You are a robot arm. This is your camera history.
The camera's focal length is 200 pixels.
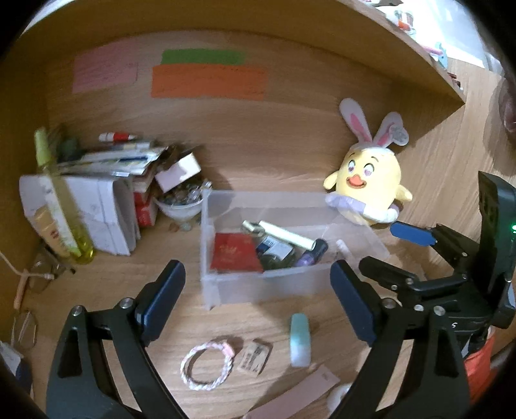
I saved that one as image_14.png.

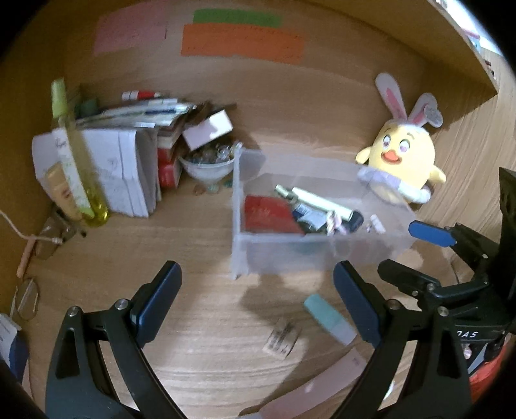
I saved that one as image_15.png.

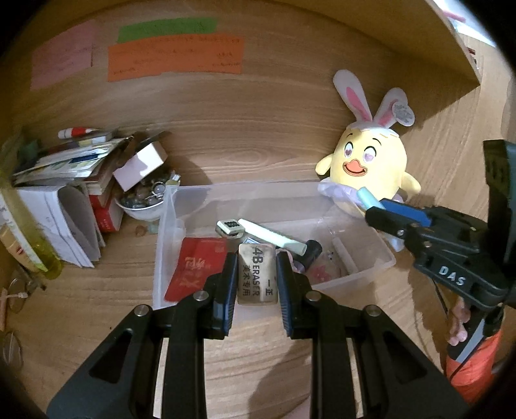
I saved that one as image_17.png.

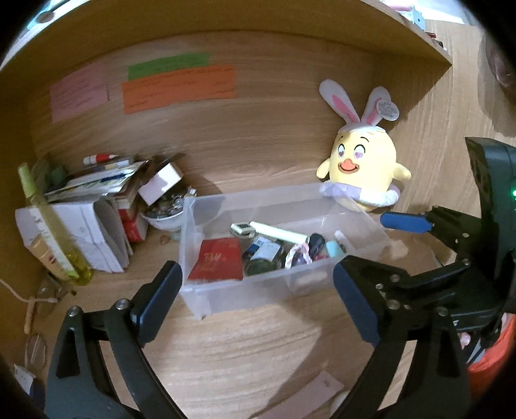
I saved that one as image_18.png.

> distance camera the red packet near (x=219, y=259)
230 mm.
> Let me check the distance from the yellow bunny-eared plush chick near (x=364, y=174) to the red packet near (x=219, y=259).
282 mm.
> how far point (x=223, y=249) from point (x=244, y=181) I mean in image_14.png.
208 mm.
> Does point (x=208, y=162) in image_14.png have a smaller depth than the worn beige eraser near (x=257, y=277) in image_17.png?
No.
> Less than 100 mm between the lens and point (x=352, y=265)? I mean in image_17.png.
No.
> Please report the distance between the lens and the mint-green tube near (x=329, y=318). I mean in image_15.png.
174 mm.
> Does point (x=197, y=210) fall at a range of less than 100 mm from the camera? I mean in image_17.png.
No.
